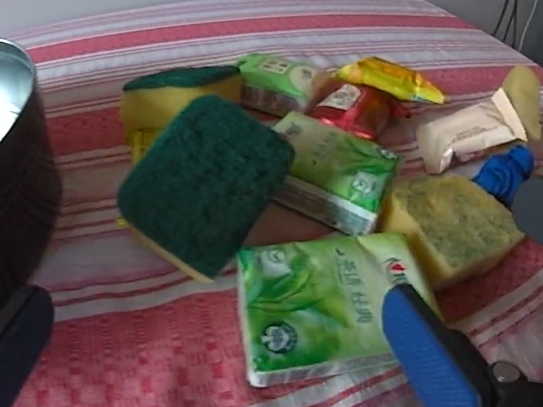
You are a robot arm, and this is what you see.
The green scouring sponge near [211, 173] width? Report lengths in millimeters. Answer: about 50 mm
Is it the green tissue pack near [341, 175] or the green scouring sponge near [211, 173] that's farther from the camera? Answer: the green tissue pack
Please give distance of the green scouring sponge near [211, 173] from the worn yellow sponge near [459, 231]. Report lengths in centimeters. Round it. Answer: about 12 cm
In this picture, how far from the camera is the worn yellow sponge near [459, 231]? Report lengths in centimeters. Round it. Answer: about 15 cm
